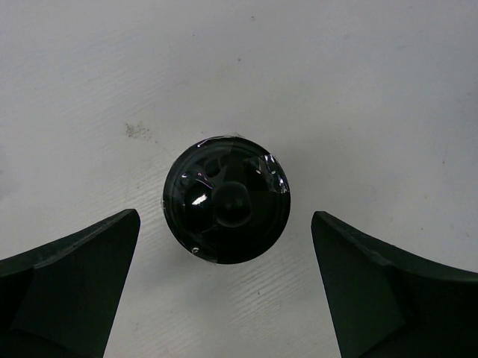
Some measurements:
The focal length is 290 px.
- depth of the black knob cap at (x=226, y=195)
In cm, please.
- 12.4cm.
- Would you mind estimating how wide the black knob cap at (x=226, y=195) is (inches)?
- 2.4in.
